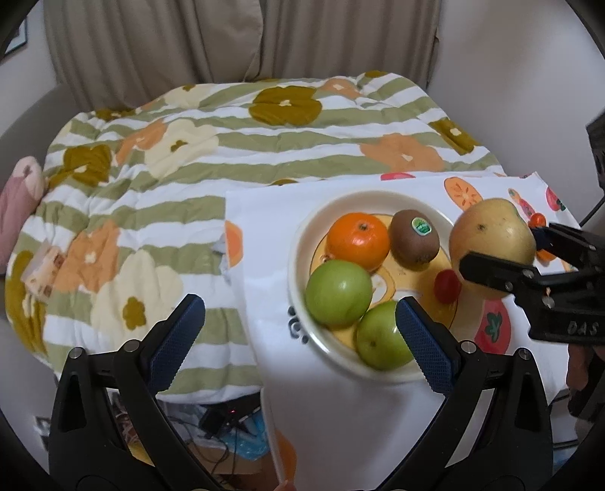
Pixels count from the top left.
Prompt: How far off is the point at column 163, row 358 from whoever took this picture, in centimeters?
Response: 6.7

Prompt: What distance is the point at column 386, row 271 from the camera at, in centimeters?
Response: 22.1

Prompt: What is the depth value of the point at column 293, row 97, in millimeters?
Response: 723

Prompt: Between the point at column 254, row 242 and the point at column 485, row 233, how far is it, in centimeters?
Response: 20.8

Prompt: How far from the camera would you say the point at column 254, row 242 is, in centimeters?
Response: 24.0

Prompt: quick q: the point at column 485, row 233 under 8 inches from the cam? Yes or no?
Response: Yes.

